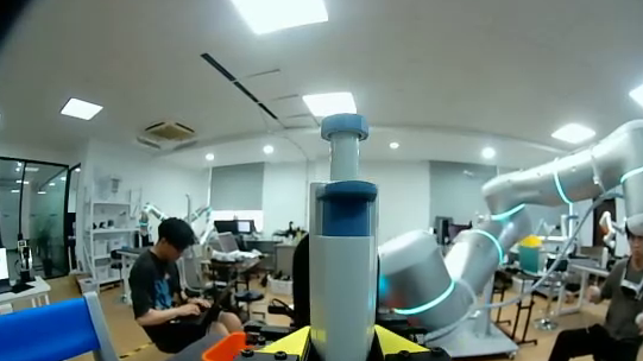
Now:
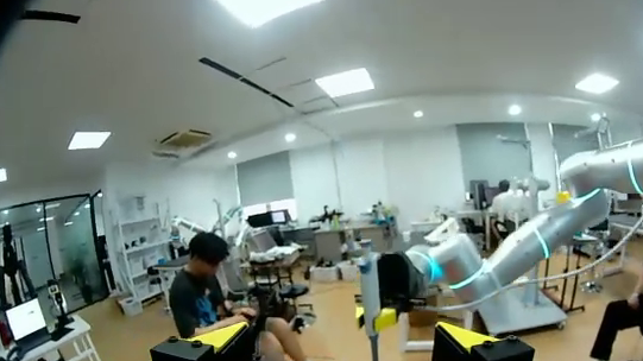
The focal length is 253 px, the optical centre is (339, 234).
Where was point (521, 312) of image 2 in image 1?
[471, 341]
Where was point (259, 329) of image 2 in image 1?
[211, 319]
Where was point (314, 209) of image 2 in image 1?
[279, 224]
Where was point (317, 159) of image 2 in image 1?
[291, 176]
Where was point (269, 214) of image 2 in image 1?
[235, 222]
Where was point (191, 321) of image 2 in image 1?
[147, 300]
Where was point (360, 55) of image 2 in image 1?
[351, 78]
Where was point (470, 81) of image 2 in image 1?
[449, 119]
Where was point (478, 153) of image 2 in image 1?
[447, 191]
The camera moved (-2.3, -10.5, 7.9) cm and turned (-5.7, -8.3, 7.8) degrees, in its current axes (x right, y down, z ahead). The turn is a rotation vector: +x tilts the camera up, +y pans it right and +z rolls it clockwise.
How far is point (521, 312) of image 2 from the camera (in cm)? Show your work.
In image 1: (471, 341)
Lens distortion: too large to triangulate
Depth by eye ≈ 171.3 cm
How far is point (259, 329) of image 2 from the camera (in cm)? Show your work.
In image 1: (211, 319)
Lens distortion: too large to triangulate
Depth by eye ≈ 131.5 cm
